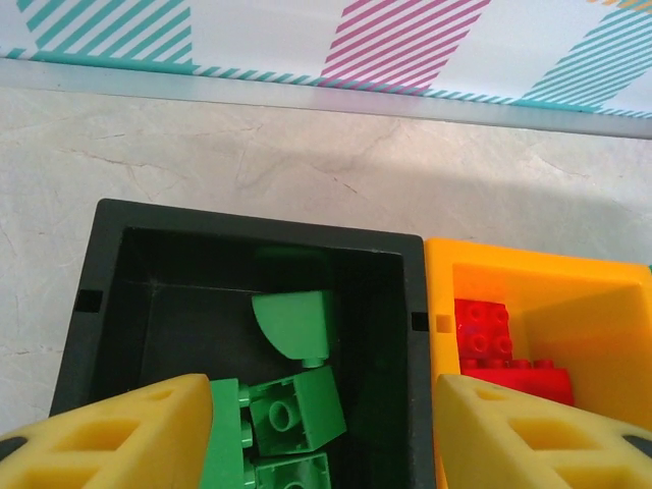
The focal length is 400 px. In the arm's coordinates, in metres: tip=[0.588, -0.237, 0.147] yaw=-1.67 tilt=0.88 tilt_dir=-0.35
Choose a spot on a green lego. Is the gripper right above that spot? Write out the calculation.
Green lego: at (297, 417)
Spot straight below the gripper: (260, 403)
Offset right in the picture ≈ 0.015 m
Offset up in the picture ≈ -0.007 m
Picture right, in the arm's axes = (cos(yaw), sin(yaw)) = (cos(-1.67), sin(-1.67)) = (-0.099, -0.995)
Picture up, in the arm's axes = (-sin(yaw), cos(yaw)) = (0.995, -0.099)
Move = offset right × picture right + offset up × picture up = 0.015 × (-0.099, -0.995) + (-0.007) × (0.995, -0.099) = (-0.008, -0.014) m
Goal = tip + move = (0.588, -0.237) + (-0.008, -0.014) = (0.580, -0.251) m
Length of the move = √((-0.008)² + (-0.014)²) = 0.016 m
Lined up (within 0.02 m)? 0.016 < 0.02, so yes
